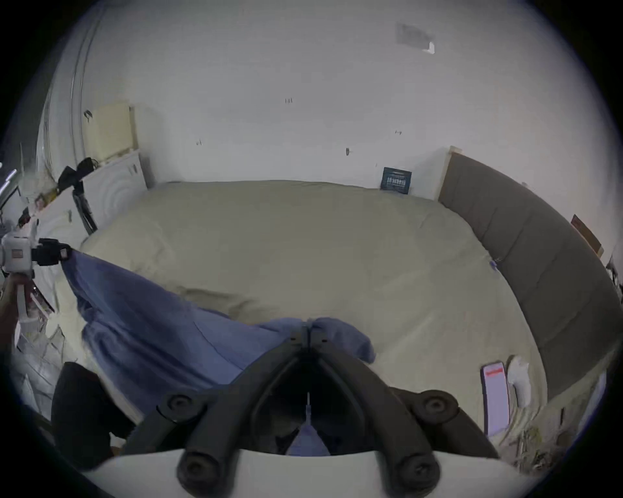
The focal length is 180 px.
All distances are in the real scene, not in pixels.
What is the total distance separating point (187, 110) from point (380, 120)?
48.27 inches

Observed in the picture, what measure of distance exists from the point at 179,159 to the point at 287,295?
1372mm

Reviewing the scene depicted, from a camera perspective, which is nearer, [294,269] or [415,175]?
[294,269]

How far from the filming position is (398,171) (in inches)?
36.99

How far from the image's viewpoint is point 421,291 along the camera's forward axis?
385 millimetres

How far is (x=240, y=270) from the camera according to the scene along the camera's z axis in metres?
0.433

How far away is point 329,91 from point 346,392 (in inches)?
43.52

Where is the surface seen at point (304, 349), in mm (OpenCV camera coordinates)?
(-3, 48, 80)

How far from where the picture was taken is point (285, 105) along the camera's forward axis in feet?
2.622

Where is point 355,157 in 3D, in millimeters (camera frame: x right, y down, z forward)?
(244, -519, 937)

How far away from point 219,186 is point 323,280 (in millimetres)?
897

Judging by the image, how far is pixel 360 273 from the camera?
1.436ft

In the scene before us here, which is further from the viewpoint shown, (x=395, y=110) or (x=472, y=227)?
(x=395, y=110)

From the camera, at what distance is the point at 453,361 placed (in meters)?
0.248

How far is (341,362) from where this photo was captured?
0.222 ft

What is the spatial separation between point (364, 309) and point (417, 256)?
9.96 inches

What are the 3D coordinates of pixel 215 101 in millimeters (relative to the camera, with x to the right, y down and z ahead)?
(-588, -905, 786)

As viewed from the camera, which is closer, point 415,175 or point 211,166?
point 415,175

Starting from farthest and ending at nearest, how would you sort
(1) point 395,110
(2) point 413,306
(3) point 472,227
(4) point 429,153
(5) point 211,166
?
(5) point 211,166 → (4) point 429,153 → (1) point 395,110 → (3) point 472,227 → (2) point 413,306

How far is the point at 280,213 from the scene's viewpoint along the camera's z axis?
0.673 metres

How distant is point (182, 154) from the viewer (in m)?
1.012

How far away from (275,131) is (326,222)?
2.248ft

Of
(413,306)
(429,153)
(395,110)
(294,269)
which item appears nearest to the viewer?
(413,306)
